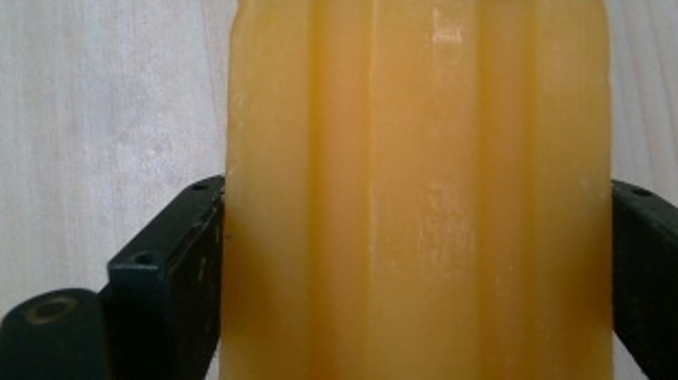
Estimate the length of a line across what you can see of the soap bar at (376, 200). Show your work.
True size ≈ 6.4 cm
Endpoints: (226, 200), (609, 200)
Size in the image = 609 - 226 = 383 px
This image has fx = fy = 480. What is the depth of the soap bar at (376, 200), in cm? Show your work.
Depth = focal length * true size / size in the image = 480 * 6.4 / 383 = 8.0 cm
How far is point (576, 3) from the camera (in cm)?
8.2
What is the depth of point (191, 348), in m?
0.071
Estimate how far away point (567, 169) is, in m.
0.079
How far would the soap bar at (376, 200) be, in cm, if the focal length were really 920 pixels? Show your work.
Depth = focal length * true size / size in the image = 920 * 6.4 / 383 = 15.4 cm
